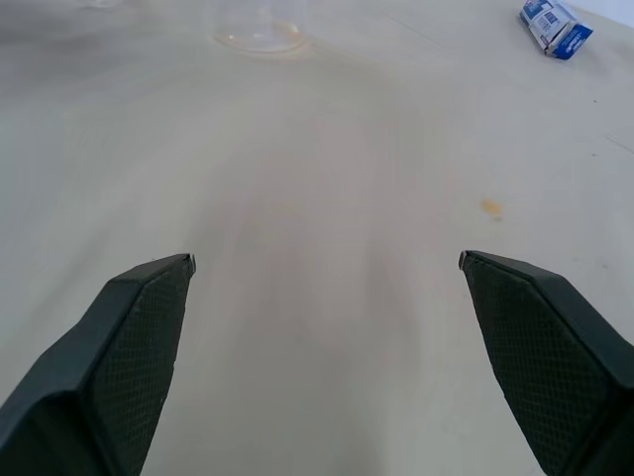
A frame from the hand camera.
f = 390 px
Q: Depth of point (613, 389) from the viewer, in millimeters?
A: 56mm
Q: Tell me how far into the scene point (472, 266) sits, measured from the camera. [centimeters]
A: 9.9cm
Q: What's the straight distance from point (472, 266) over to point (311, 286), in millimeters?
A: 82mm
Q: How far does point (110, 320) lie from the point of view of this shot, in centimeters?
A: 6.4cm
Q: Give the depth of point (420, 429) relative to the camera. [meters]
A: 0.130m
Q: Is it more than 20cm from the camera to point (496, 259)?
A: No
